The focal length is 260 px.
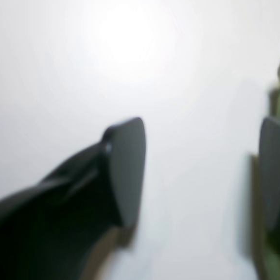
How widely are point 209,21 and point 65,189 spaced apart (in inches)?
4.26

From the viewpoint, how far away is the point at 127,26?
13.4cm

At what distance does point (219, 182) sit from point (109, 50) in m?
0.081

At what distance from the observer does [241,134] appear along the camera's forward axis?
12.4cm

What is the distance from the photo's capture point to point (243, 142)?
12.3 cm

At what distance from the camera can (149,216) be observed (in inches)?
4.74

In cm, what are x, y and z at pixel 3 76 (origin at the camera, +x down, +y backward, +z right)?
(-2.8, -13.5, -5.8)

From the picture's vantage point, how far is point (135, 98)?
0.129 m

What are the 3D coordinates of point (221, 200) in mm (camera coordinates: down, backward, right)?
(29, -119, 38)

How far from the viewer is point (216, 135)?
0.125 m

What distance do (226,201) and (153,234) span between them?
3.7 centimetres

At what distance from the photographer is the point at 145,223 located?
12.0cm

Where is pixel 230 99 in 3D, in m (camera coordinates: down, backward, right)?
(-0.021, -0.127, 0.045)

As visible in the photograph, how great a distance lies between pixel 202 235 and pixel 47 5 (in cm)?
12.9

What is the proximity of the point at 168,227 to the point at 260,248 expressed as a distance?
1.78 inches

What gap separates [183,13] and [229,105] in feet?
0.171

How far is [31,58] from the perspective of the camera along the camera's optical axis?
0.136 meters

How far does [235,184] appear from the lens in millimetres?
120
